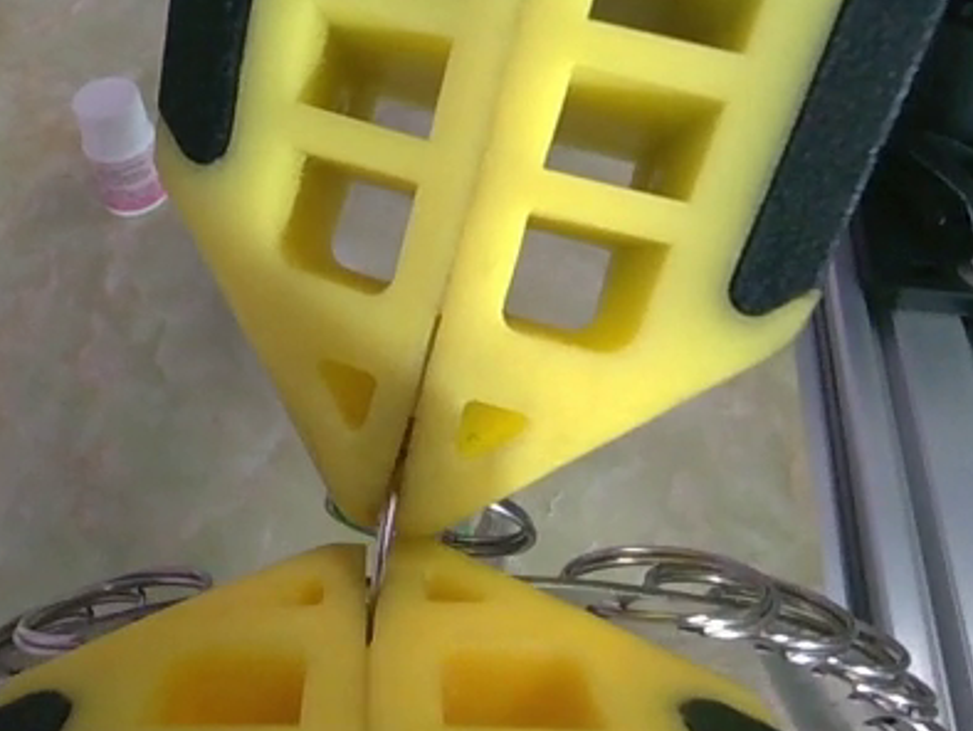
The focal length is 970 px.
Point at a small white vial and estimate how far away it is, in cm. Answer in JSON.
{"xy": [112, 117], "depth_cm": 36.3}
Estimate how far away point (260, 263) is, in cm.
8.1
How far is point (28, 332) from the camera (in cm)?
35.5
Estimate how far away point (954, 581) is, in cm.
26.5
